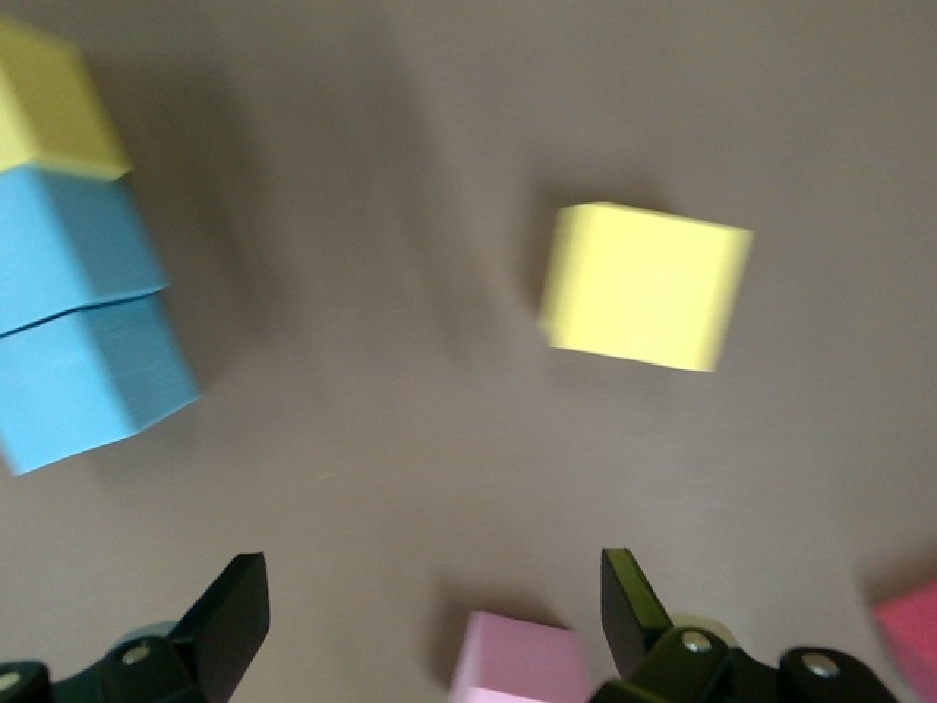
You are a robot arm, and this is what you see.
> Suppose the yellow block located at column 641, row 281 stays put and the light blue block located at column 90, row 377 gets nudged toward it. Seen from the camera, does the light blue block located at column 90, row 377 slide left or right? Format: JSON
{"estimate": "right"}
> If a robot misplaced the light blue block located at column 90, row 377 onto the pink cube located at column 513, row 659's location, which direction in the image fixes it, left or right? Format: JSON
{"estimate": "left"}
> To close the horizontal gap between the yellow block located at column 641, row 281 and the gripper by moving only the yellow block located at column 641, row 281, should it be shifted right or left? Format: JSON
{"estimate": "left"}
